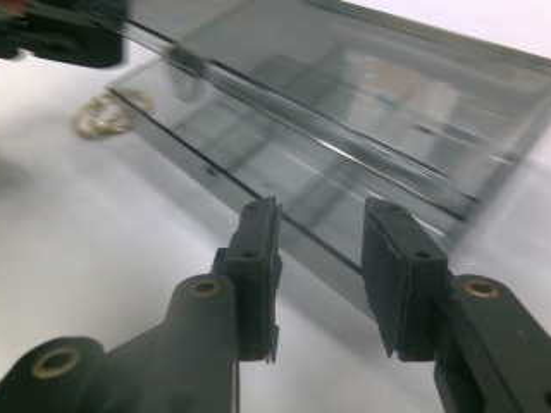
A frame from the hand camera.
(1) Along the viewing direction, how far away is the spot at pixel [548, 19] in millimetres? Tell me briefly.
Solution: From where the picture was taken, the spot at pixel [548, 19] is about 246 millimetres away.
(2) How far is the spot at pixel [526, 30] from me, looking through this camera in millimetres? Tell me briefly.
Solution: In this image, the depth of the spot at pixel [526, 30] is roughly 243 millimetres.
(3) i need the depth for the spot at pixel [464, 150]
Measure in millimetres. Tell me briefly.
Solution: The range from the camera to the spot at pixel [464, 150] is 188 millimetres.
